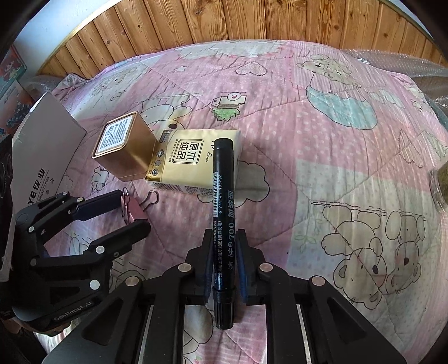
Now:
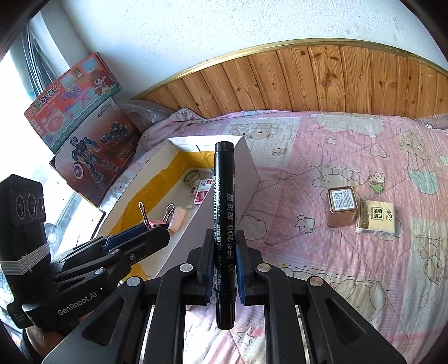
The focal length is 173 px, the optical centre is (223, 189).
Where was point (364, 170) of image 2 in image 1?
[210, 92]
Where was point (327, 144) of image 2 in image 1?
[173, 73]
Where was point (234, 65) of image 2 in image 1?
[103, 19]
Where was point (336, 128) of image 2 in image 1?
[199, 55]
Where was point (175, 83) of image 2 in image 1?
[61, 51]
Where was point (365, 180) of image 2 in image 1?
[205, 104]
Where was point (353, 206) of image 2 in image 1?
[121, 142]
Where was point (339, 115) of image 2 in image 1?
[214, 43]
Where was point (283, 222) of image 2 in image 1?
[83, 179]
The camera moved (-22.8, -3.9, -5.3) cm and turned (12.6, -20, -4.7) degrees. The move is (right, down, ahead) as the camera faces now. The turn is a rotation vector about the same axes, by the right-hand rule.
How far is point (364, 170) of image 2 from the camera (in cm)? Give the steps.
Match in image 1: (210, 92)
Lens distortion: too large to triangulate
Depth ≈ 26.9 cm
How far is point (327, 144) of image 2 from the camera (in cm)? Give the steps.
Match in image 1: (173, 73)
Lens distortion: too large to triangulate
Depth ≈ 35.1 cm
